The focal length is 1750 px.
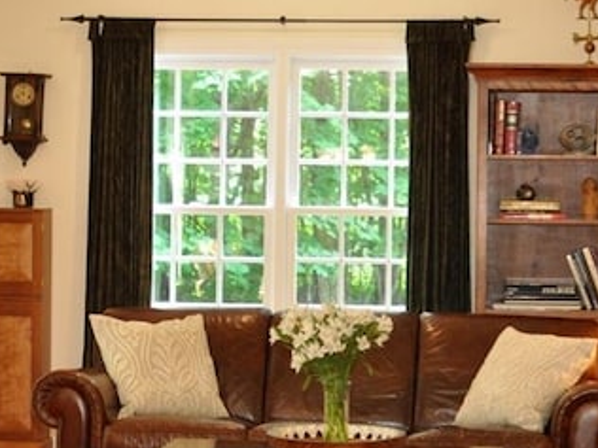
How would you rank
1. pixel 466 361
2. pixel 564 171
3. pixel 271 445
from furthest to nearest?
pixel 564 171, pixel 466 361, pixel 271 445

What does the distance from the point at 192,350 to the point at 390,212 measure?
1.95 meters

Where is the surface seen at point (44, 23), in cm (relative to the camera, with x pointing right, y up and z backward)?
(-134, 105, -923)

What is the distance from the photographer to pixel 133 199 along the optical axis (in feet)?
29.6

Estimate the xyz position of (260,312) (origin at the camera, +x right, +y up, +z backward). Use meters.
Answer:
(-0.17, -0.40, -7.87)

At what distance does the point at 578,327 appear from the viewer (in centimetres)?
752

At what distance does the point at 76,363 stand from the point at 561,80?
2913mm

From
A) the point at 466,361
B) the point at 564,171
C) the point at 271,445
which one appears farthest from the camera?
the point at 564,171

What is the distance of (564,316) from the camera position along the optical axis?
820cm

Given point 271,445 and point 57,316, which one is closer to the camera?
point 271,445

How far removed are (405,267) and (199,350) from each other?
1.75 metres

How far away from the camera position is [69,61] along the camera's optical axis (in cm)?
921

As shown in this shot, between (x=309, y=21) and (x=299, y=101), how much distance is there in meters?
0.43

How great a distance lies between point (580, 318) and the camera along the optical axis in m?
8.17

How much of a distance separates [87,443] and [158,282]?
2.31 metres

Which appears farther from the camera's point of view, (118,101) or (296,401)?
(118,101)

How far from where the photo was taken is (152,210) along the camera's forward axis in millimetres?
9072

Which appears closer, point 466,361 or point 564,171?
point 466,361

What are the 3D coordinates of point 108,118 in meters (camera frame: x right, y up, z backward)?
(-0.98, 0.55, -9.05)

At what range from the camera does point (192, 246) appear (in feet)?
30.4

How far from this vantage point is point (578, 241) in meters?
8.97

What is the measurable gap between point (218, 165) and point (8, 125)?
1106 mm

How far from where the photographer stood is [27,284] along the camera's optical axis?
8963mm
